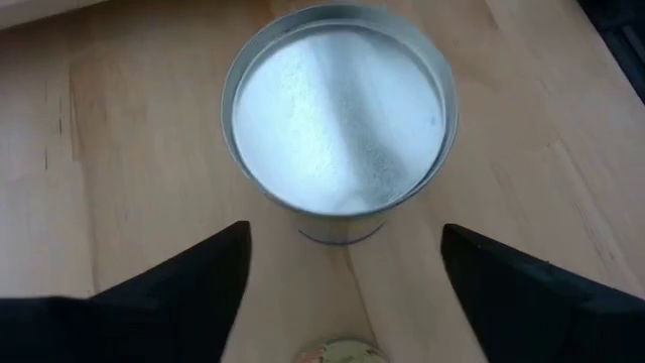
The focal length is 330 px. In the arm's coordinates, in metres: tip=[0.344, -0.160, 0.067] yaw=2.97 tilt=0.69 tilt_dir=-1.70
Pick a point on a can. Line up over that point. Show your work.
Can: at (341, 119)
Where the gripper would land: (349, 264)
Offset right in the image ~ -0.004 m
Offset up in the image ~ 0.032 m
Image right, in the arm's axes = (cos(yaw), sin(yaw)) = (cos(2.97), sin(2.97)) = (-0.985, 0.171)
Image up, in the arm's axes = (-sin(yaw), cos(yaw)) = (-0.171, -0.985)
Move = offset right * image right + offset up * image up = -0.004 * (-0.985, 0.171) + 0.032 * (-0.171, -0.985) = (-0.002, -0.032) m
Goal = tip + move = (0.344, -0.160) + (-0.002, -0.032) = (0.342, -0.192) m
Distance to move = sqrt((-0.002)**2 + (-0.032)**2) = 0.032 m
Lined up before the move (within 0.02 m)? 0.032 >= 0.02, so no
